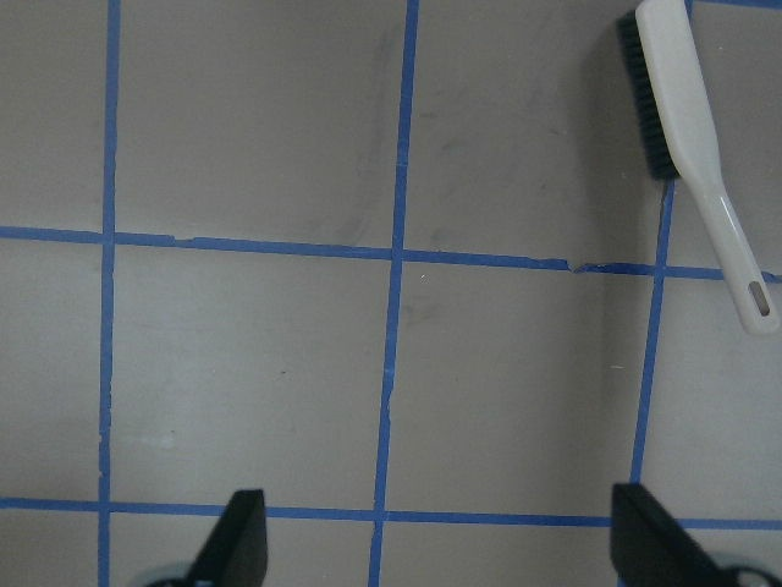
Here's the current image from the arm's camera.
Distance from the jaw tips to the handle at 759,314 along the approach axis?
Around 26.5 cm to go.
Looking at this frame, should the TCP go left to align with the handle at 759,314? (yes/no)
no
